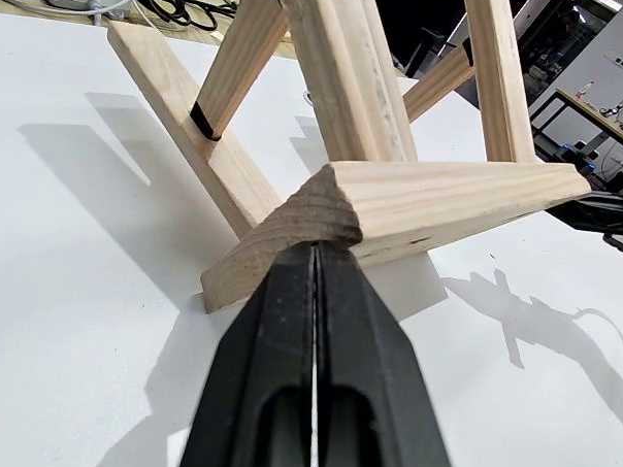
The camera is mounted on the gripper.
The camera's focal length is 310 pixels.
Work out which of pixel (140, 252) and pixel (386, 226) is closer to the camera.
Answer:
Pixel (386, 226)
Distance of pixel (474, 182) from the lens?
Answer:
Approx. 13 cm
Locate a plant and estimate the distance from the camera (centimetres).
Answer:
No plant in view
